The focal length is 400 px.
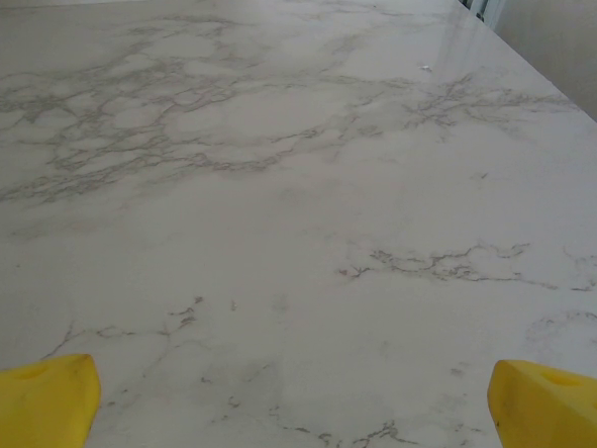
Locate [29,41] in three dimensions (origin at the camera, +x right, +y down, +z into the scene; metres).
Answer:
(-0.224, -0.152, 0.326)

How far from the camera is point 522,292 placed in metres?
0.181

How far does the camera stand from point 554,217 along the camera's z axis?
21.1 cm

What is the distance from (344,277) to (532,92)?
0.221 m

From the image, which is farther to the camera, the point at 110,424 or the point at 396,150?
the point at 396,150

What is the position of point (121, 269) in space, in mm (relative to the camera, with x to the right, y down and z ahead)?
(-83, 21, 184)

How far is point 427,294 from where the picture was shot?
17.9cm

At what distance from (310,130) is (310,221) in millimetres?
77

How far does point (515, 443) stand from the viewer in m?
0.084

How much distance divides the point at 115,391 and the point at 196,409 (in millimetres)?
32

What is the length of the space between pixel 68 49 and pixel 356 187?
10.64 inches

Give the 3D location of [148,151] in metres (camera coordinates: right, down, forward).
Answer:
(-0.091, -0.044, 0.239)

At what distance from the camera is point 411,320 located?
0.171 metres

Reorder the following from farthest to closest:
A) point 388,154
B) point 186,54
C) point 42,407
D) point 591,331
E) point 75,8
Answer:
point 75,8 > point 186,54 > point 388,154 > point 591,331 > point 42,407

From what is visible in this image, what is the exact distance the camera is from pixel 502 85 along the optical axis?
297 mm

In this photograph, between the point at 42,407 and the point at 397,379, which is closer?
the point at 42,407

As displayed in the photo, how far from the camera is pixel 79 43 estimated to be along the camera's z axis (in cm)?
32.5

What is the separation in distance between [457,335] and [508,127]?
6.39 inches

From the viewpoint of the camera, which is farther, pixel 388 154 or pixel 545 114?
pixel 545 114

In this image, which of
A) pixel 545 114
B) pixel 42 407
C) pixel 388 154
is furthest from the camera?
pixel 545 114

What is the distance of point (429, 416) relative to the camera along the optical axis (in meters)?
0.146

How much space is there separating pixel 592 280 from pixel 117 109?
291mm

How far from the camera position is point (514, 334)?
167mm
